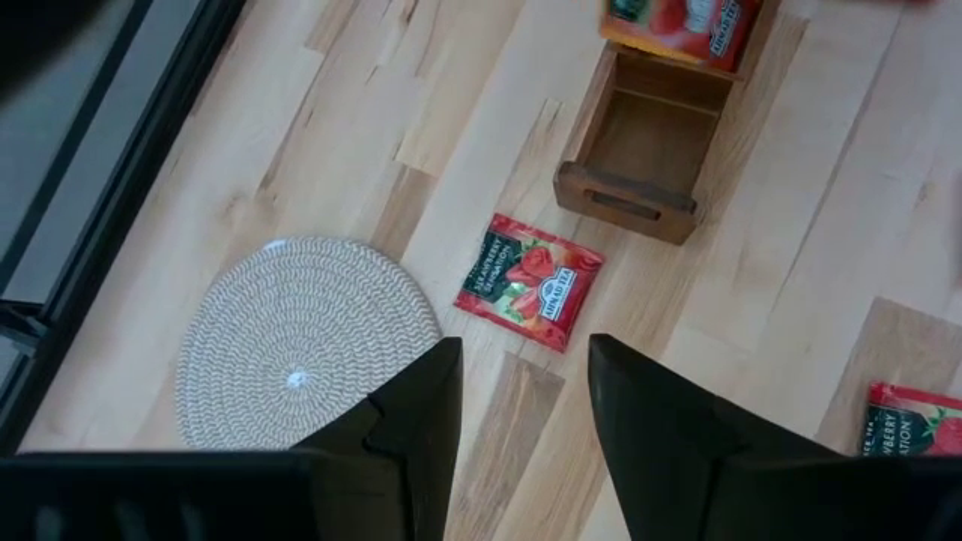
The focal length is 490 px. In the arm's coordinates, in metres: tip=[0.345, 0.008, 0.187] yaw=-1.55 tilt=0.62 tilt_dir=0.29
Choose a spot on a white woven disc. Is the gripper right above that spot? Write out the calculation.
White woven disc: pixel (301, 346)
Going straight down, the gripper lands at: (563, 384)
Offset right in the image: about -0.173 m
Offset up in the image: about 0.026 m
Image right, in the arm's axes = (cos(yaw), sin(yaw)) = (cos(-1.55), sin(-1.55)) = (0.021, -1.000)
Image up, in the arm's axes = (-sin(yaw), cos(yaw)) = (1.000, 0.021)
Move = offset right * image right + offset up * image up = -0.173 * (0.021, -1.000) + 0.026 * (1.000, 0.021) = (0.022, 0.174) m
Target = tip + move = (0.345, 0.008) + (0.022, 0.174) = (0.367, 0.182) m
Length of the move = sqrt(0.022^2 + 0.174^2) = 0.175 m
Lined up (within 0.02 m)? 0.175 >= 0.02, so no
